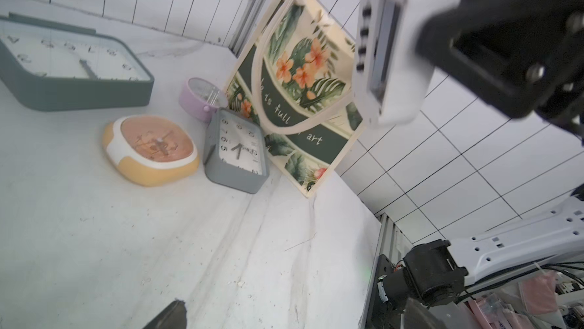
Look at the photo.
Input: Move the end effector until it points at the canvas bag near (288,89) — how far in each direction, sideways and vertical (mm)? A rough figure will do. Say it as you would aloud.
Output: left one millimetre / up fifty-one millimetres
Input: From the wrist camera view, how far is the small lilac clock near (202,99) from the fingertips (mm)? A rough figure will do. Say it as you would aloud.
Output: four hundred sixteen millimetres
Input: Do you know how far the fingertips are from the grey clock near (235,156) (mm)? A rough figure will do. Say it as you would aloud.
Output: two hundred ninety-two millimetres
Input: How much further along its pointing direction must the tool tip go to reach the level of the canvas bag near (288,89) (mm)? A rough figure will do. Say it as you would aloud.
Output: three hundred fifty-nine millimetres
